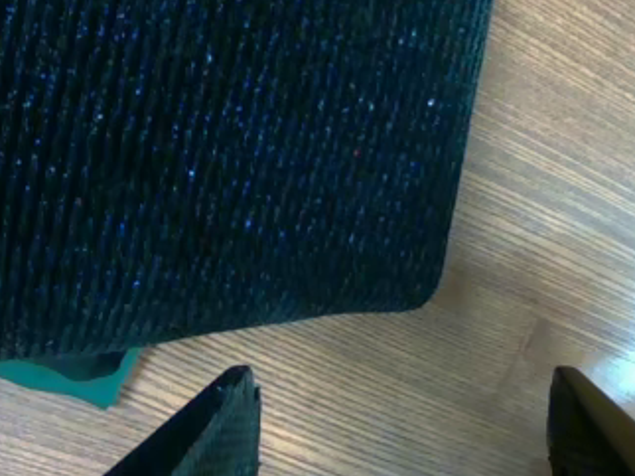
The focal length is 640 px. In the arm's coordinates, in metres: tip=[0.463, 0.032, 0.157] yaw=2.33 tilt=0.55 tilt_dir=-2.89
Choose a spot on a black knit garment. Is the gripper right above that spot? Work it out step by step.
Black knit garment: pixel (115, 72)
Where the gripper would land: (337, 320)
Error right in the image ≈ -0.044 m
Error up in the image ≈ 0.051 m
Image right, in the arm's axes = (cos(yaw), sin(yaw)) = (cos(2.33), sin(2.33)) = (-0.688, 0.725)
Image up, in the arm's axes = (-sin(yaw), cos(yaw)) = (-0.725, -0.688)
Move = error right × image right + error up × image up = -0.044 × (-0.688, 0.725) + 0.051 × (-0.725, -0.688) = (-0.007, -0.067) m
Goal = tip + move = (0.463, 0.032) + (-0.007, -0.067) = (0.456, -0.035) m
Length of the move = √((-0.007)² + (-0.067)²) = 0.067 m
Lined up (within 0.02 m)? 0.067 ≥ 0.02, so no
